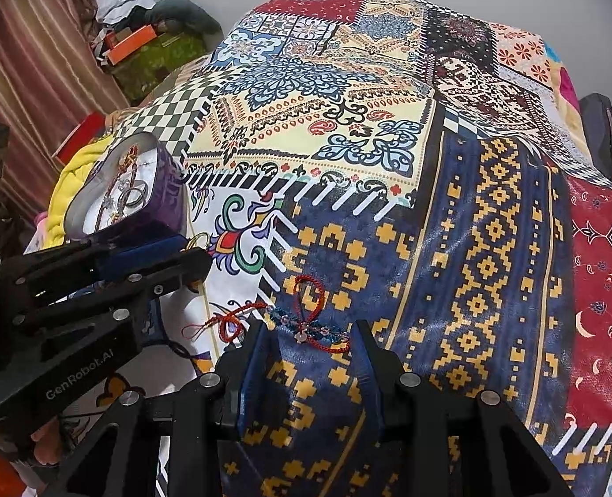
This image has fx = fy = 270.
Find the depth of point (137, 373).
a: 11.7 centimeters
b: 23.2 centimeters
a

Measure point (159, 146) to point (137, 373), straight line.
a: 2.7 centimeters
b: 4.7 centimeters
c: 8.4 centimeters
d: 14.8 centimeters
d

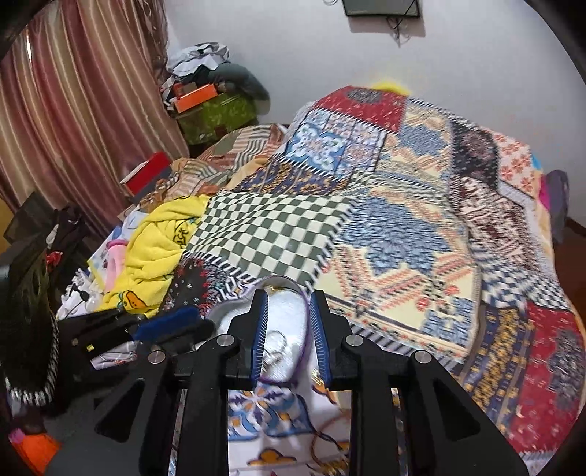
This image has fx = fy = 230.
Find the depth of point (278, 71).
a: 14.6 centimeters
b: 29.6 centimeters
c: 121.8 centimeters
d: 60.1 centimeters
c

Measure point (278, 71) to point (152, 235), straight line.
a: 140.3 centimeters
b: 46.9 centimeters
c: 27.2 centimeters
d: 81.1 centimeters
a

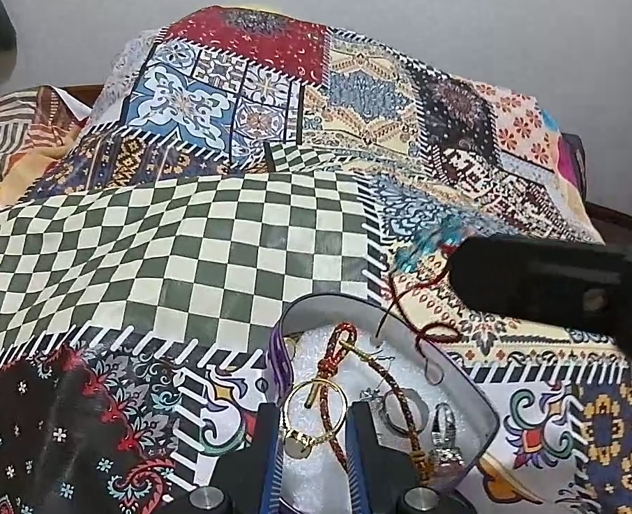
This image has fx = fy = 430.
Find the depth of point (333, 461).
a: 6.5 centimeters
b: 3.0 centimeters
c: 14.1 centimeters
c

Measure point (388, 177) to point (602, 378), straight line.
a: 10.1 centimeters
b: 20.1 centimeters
b

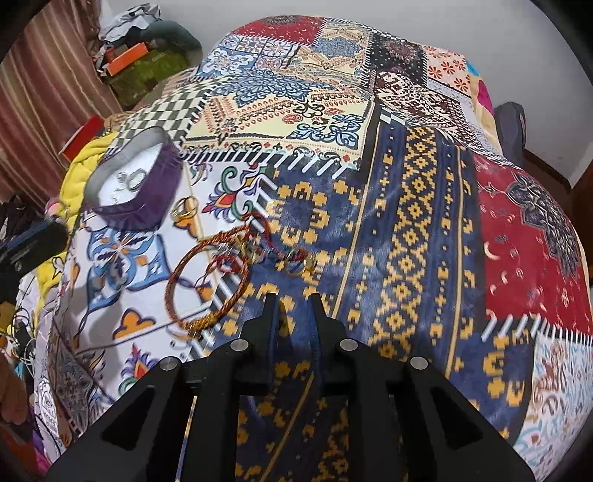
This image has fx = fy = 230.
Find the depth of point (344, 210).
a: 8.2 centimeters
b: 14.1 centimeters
b

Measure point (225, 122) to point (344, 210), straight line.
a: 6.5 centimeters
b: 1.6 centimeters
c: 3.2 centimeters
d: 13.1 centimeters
d

